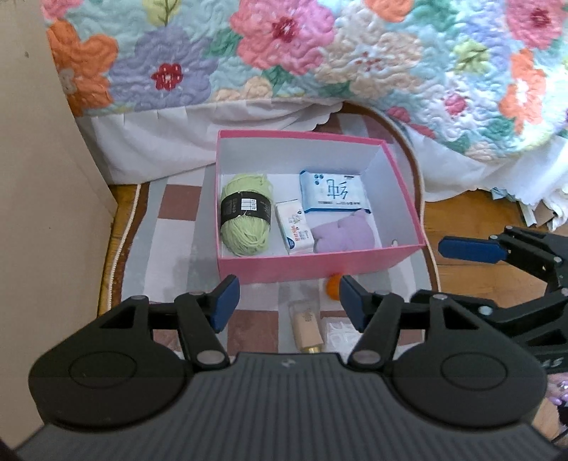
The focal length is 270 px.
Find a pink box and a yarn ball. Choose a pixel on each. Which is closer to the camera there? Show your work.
Pink box: pixel (277, 154), depth ≈ 42.9 cm
Yarn ball: pixel (243, 234), depth ≈ 33.6 cm
Compare the depths: 33.6 < 42.9
Closer: yarn ball
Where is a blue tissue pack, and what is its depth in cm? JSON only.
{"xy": [324, 191], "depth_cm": 46.0}
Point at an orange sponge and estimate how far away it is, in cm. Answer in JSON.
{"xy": [330, 292], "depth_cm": 37.2}
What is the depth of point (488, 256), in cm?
15.9
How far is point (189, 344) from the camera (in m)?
0.064
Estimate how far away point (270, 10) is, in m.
0.293
